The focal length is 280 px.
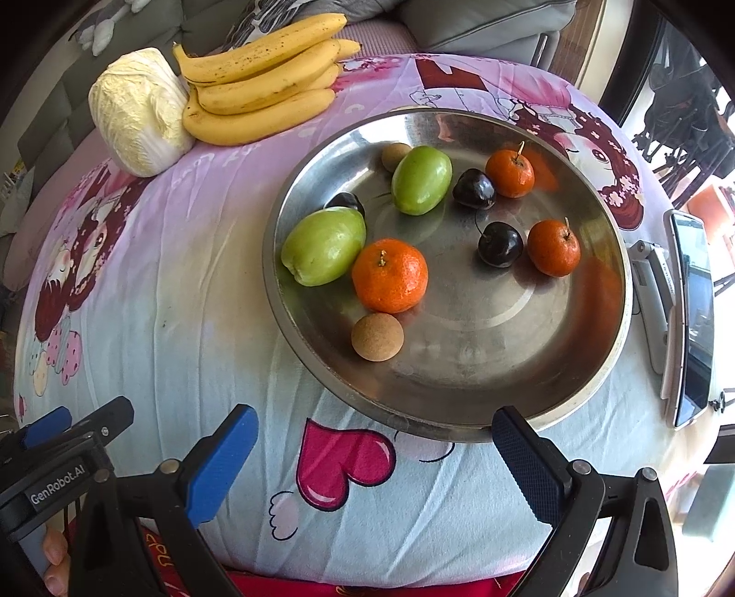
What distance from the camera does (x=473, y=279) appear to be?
0.554 ft

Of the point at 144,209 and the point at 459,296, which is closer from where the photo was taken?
the point at 459,296

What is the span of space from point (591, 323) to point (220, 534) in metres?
0.279

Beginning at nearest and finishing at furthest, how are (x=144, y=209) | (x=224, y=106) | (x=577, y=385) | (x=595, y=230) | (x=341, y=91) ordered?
(x=577, y=385)
(x=595, y=230)
(x=224, y=106)
(x=144, y=209)
(x=341, y=91)

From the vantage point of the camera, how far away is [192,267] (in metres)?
0.192

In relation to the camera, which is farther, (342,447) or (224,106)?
(224,106)

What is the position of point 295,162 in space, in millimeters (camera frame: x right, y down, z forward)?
(-66, -137, 206)

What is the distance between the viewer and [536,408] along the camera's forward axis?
0.397 ft

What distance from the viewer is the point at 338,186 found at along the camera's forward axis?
188 mm

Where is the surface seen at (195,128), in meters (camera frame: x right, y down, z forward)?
(-0.192, -0.210, 0.205)

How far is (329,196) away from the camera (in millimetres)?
186

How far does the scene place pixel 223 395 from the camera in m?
0.156

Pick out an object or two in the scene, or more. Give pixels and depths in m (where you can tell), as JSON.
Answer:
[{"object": "shiny tray", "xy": [459, 413], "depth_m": 0.129}, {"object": "cabbage", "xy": [137, 112]}, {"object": "bananas", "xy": [261, 87]}, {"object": "green fruits", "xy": [324, 245], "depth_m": 0.140}, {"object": "brown ball", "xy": [377, 336], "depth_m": 0.144}, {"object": "round tray", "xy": [616, 256]}]

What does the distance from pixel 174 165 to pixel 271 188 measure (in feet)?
0.607

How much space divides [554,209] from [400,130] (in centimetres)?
13.6

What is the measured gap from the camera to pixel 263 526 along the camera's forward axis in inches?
5.07

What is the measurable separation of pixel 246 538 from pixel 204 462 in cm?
11.7

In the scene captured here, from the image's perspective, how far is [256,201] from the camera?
0.200m
